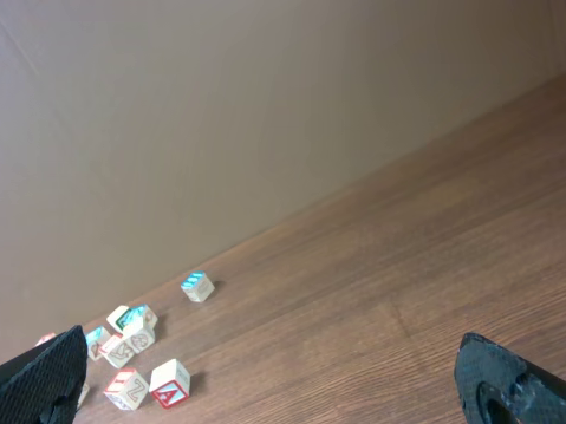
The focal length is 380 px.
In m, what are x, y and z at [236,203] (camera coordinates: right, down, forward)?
(-0.076, -0.014, 0.626)

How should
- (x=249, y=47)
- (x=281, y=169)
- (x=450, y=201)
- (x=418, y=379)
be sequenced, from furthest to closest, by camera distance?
(x=281, y=169), (x=249, y=47), (x=450, y=201), (x=418, y=379)

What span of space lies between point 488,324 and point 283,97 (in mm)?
406

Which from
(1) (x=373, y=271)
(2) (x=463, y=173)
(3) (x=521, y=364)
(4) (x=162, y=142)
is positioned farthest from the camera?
(4) (x=162, y=142)

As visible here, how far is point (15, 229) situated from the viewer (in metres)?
0.599

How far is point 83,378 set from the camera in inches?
3.66

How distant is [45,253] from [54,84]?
0.275 meters

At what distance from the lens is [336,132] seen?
0.600 m

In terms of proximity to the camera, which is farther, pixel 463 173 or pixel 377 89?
pixel 377 89

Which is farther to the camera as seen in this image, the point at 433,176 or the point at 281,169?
the point at 281,169

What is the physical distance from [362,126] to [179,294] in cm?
38.8

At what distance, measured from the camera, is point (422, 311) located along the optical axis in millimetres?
339

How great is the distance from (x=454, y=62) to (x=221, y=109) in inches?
14.05

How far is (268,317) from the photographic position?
436 mm

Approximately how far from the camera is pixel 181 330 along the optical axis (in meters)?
0.500

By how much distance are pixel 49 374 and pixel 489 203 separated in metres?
0.440

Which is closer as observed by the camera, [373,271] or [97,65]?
[373,271]

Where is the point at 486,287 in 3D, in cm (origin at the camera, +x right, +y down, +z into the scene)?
(17.2, 6.4, 32.8)

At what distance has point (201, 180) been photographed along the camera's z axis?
1.979 ft

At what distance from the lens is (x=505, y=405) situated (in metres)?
0.078

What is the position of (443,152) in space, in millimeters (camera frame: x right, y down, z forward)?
(237, -88, 573)

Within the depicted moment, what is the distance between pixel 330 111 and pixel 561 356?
429mm

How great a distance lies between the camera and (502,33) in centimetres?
57.3
